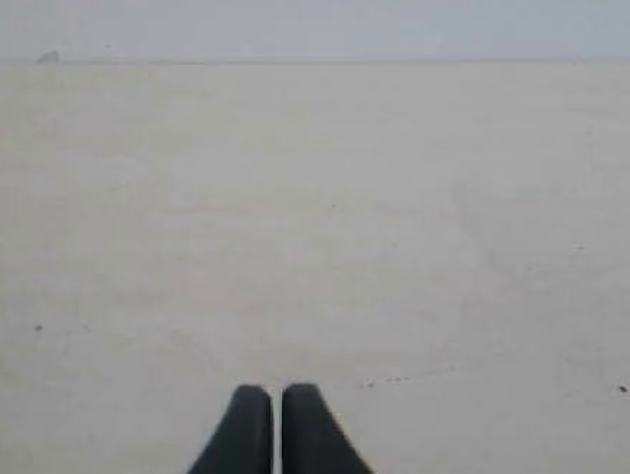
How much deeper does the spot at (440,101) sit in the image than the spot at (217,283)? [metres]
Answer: 0.202m
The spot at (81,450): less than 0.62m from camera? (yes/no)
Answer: yes
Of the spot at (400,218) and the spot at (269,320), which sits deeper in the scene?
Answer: the spot at (400,218)
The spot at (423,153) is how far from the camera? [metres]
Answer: 0.515m
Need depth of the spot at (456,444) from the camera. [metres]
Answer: 0.303m
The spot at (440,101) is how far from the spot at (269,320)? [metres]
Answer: 0.302m
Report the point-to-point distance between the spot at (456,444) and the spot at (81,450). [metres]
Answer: 0.158m
